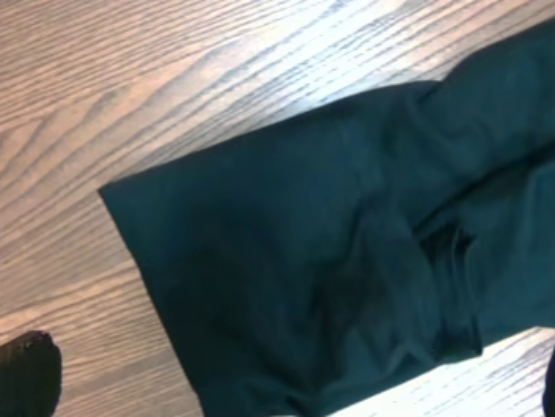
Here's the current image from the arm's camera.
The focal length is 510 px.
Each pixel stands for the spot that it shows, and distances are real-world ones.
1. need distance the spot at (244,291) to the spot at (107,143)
5.8 inches
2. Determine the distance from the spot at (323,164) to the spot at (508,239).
5.6 inches
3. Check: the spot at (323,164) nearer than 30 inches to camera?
yes
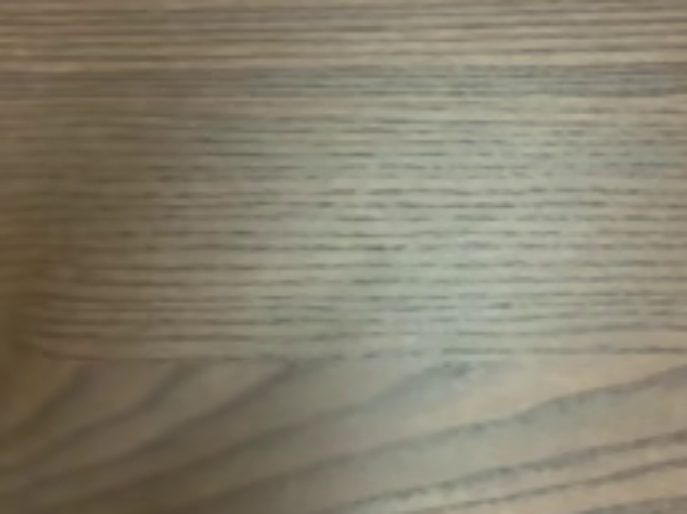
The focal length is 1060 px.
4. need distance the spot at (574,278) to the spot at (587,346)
0.9 inches
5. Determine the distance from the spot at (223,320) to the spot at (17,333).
2.5 inches
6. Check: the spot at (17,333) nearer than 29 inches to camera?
yes
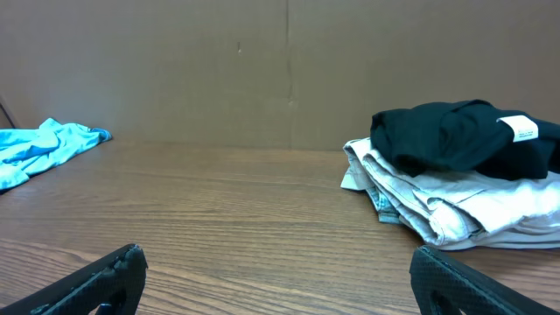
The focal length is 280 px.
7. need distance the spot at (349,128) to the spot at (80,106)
27.1 inches
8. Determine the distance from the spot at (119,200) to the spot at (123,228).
3.4 inches
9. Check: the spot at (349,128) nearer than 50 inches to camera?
yes
